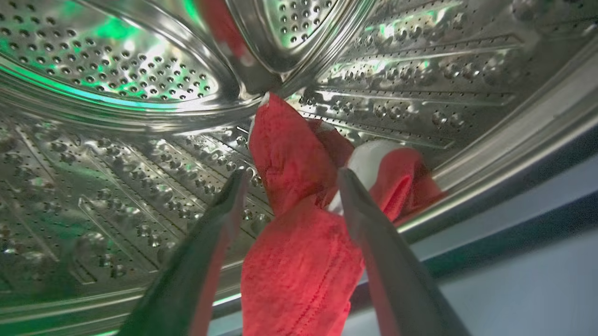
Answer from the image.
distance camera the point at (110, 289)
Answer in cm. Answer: 15.5 cm
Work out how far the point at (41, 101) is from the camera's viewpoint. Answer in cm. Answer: 26.2 cm
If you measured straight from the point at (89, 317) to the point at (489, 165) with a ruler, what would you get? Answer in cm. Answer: 26.0 cm
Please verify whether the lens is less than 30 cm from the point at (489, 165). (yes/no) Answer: Yes
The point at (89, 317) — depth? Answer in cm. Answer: 13.6 cm
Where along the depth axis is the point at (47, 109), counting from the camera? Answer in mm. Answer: 267 mm
